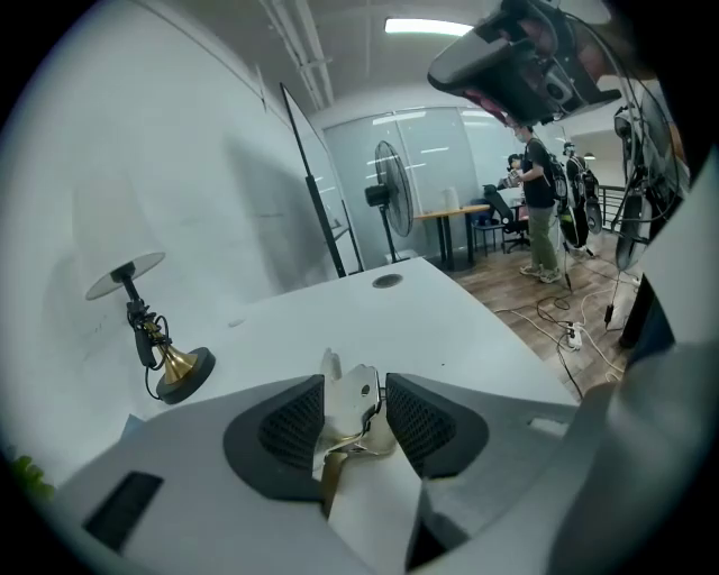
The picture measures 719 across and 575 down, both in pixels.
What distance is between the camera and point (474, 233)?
8.114 ft

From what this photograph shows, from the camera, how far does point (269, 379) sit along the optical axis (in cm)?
19.0

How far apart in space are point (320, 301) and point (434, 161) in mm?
2979

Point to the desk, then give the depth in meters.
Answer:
[449, 326], 0.196 meters

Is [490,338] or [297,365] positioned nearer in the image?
[490,338]

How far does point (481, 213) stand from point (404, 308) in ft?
9.400

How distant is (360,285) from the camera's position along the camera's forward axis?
1.308ft

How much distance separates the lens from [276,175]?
99.4 centimetres

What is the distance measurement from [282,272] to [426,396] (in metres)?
0.915

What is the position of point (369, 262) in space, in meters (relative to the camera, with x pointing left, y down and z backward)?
(-0.159, -0.451, -2.841)

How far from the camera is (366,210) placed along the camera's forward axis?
2.505 m

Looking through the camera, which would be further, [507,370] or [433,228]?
[433,228]

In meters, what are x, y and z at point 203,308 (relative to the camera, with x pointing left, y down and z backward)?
(0.432, 0.054, -0.372)

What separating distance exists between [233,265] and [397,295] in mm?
572

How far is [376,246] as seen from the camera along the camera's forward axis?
272.9cm

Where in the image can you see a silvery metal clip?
(357, 411)

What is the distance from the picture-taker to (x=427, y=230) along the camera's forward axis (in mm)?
2623

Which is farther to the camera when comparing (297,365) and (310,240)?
(310,240)

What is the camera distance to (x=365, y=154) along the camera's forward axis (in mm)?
2156
